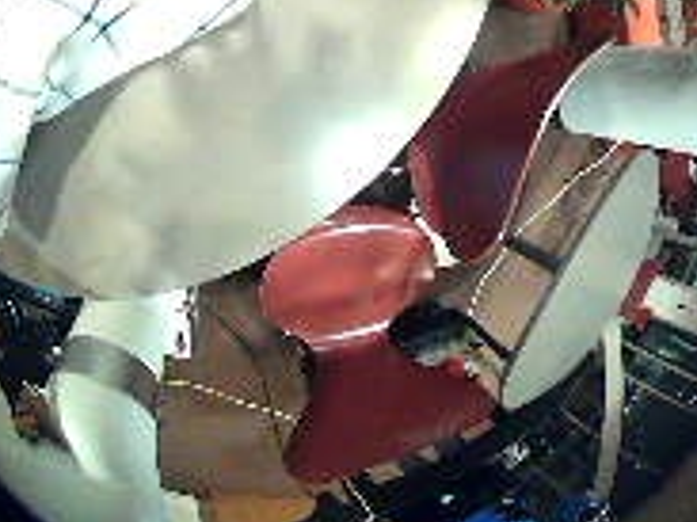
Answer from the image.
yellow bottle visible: No.
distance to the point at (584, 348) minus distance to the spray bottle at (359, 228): Not in view.
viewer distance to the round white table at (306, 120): 0.21 m.
